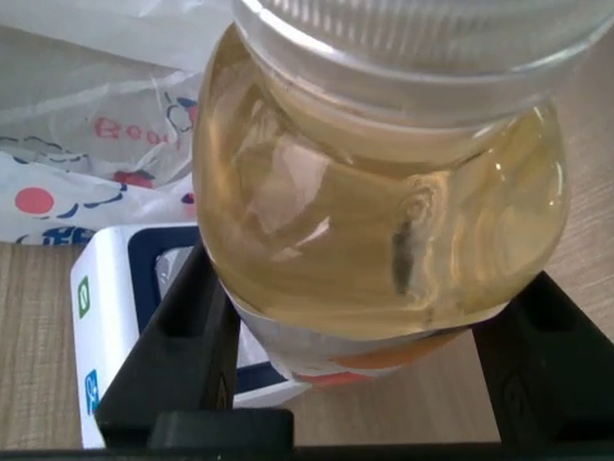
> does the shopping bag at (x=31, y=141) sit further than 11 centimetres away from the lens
yes
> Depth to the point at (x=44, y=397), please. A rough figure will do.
19 centimetres
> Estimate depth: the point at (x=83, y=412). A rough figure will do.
19 centimetres
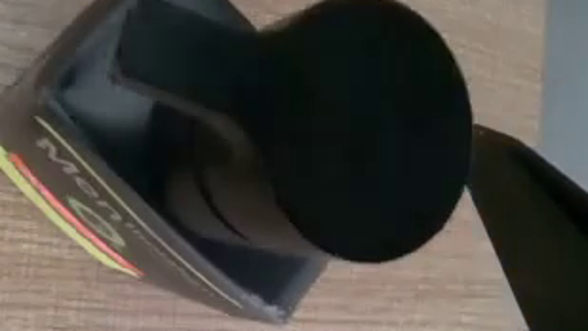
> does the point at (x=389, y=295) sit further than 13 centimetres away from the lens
yes
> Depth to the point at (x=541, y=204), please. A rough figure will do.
10 centimetres
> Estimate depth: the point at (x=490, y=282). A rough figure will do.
28 centimetres
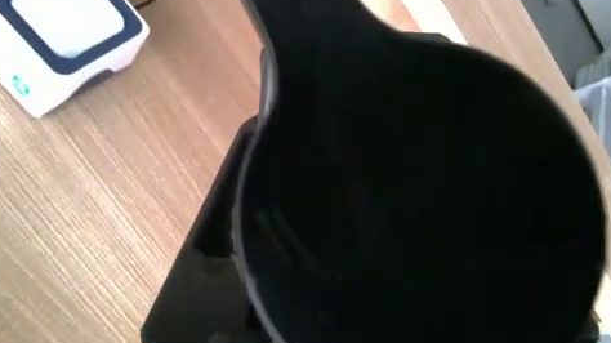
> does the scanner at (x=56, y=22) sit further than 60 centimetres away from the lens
no
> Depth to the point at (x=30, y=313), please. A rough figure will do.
31 centimetres
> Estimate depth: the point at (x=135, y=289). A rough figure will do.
36 centimetres
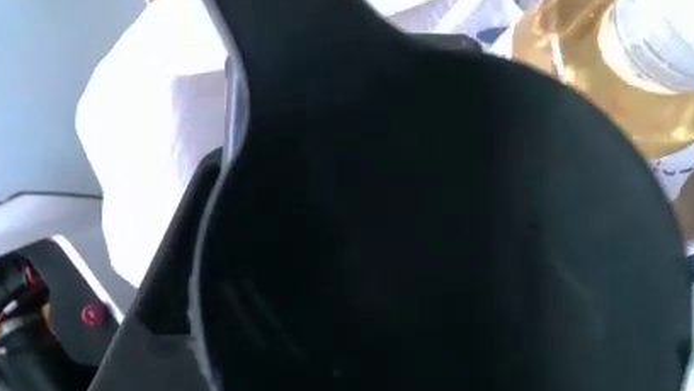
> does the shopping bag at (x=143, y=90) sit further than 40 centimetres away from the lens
no
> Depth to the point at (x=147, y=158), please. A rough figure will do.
27 centimetres
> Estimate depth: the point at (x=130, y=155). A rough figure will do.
27 centimetres
